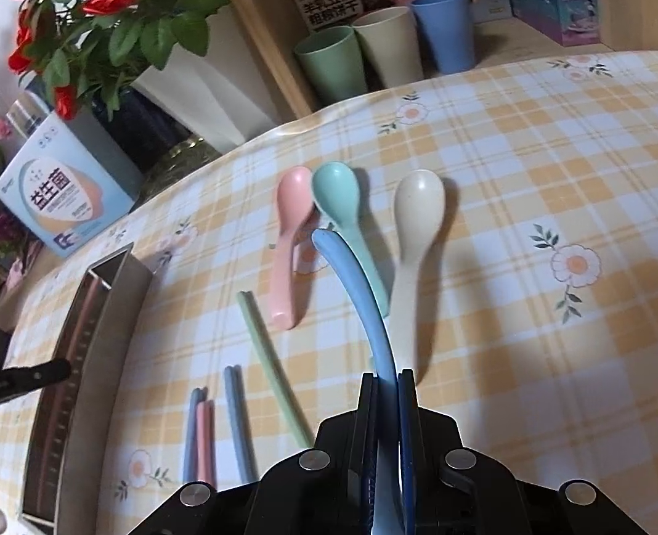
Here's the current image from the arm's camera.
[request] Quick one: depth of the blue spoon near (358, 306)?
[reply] 12.8 centimeters from the camera.
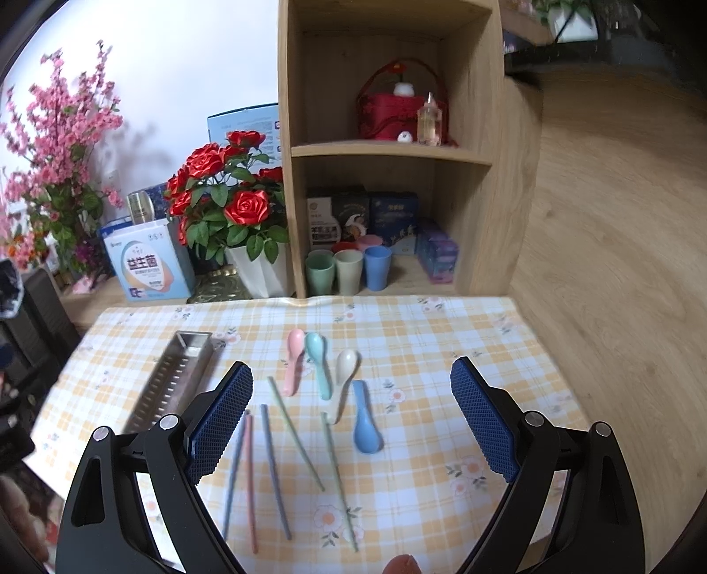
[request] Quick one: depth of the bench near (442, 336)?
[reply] 54.5 centimeters from the camera.
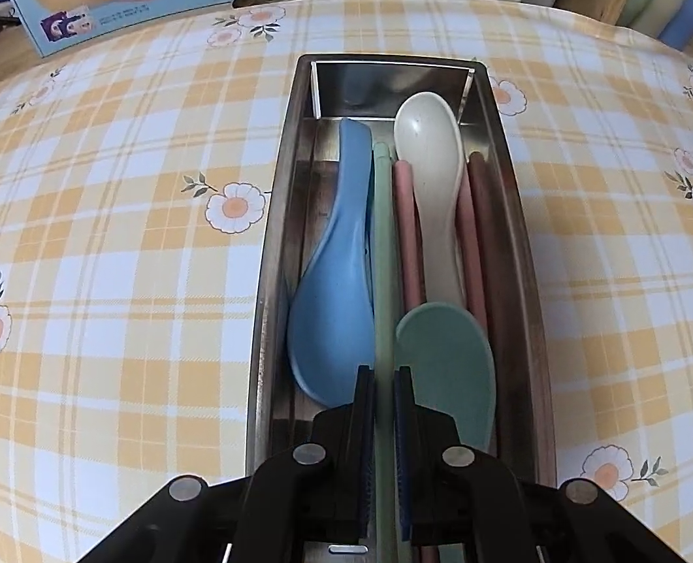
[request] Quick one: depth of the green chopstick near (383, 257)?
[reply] 15.5 centimeters from the camera.
